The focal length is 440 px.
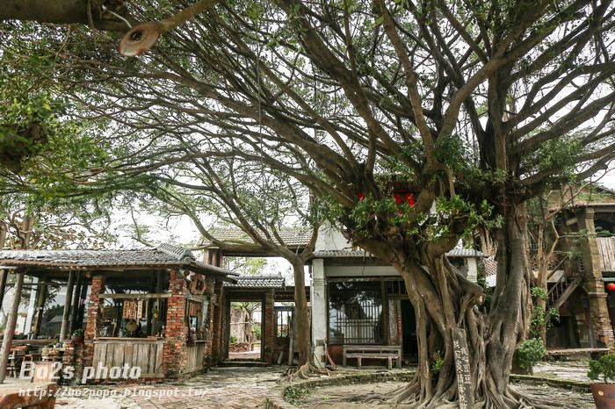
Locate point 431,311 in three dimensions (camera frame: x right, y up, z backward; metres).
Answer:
(1.99, -1.71, -7.00)

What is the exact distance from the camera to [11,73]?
238 inches

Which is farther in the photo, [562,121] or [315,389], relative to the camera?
[315,389]

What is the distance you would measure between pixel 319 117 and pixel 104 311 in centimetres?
1063

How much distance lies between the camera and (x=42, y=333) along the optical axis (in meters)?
15.0

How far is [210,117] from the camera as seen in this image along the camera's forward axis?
25.8 ft

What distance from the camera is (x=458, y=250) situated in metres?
14.6

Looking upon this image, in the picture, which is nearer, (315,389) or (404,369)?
(315,389)

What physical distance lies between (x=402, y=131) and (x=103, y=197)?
609 cm

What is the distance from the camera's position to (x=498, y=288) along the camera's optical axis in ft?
24.1

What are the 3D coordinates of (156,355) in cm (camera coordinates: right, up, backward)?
(-401, -403, -1161)

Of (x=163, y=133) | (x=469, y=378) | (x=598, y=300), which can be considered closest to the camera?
(x=469, y=378)

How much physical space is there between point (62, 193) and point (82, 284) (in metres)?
9.92

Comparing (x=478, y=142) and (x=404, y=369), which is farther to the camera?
(x=404, y=369)

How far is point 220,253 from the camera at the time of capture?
18.8 metres

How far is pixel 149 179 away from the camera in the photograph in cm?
812

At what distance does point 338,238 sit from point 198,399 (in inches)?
314

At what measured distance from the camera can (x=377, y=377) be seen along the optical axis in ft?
36.0

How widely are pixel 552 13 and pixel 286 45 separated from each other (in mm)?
3623

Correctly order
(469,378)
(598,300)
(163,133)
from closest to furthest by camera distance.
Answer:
(469,378), (163,133), (598,300)

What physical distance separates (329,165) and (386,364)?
9.69m

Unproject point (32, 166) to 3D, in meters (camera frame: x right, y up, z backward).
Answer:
(-2.93, 0.41, -4.64)

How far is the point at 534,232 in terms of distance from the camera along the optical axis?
17.1 m
